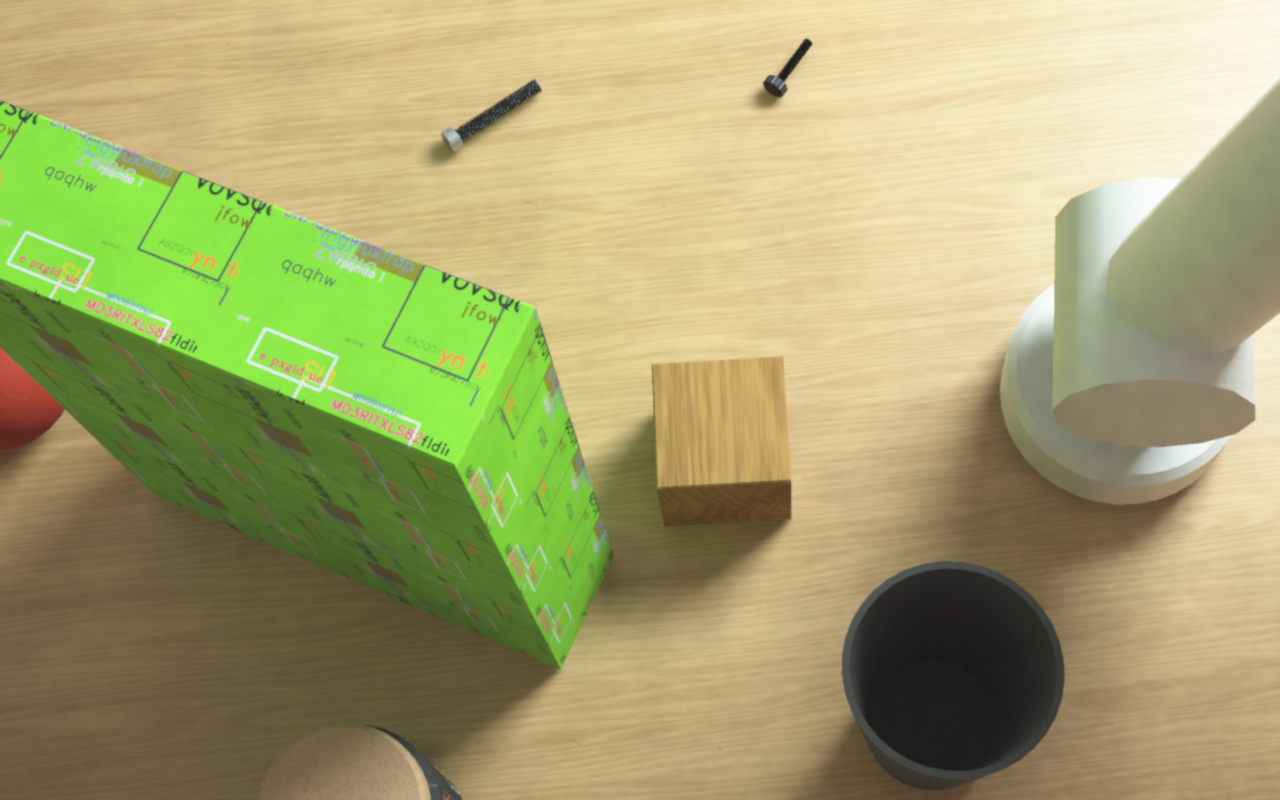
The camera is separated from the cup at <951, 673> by 83 cm.
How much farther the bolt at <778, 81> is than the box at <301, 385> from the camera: 34 cm.
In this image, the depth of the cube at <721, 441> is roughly 81 cm.
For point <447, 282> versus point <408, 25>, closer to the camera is point <447, 282>.
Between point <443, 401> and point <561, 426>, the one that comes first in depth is point <443, 401>.
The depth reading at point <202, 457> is 74 cm.
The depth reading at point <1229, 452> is 86 cm.
